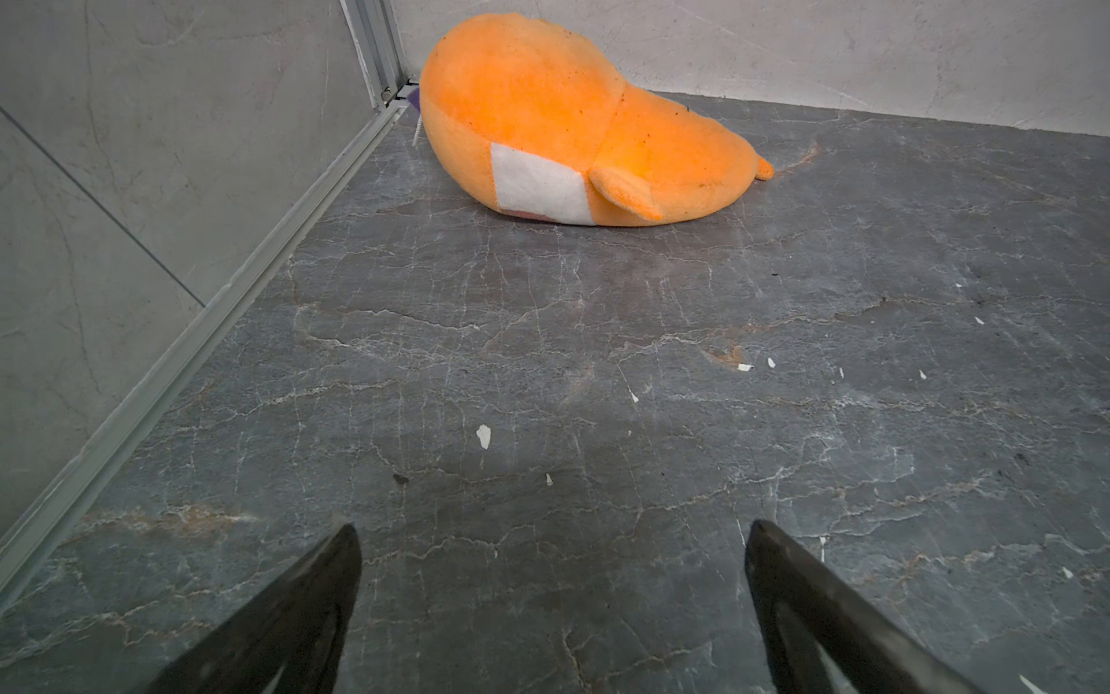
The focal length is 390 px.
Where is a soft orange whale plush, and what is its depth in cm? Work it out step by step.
Location: (564, 146)
Edges: (431, 54), (688, 219)
Apparent span = sqrt((688 - 431)**2 + (219 - 54)**2) = 305 px
True span ~ 16.3 cm
Distance from the camera = focal length * true span / apparent span = 390 * 16.3 / 305 = 20.8 cm
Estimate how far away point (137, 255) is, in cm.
23.1
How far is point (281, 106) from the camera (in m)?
0.309
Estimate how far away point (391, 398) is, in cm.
18.4
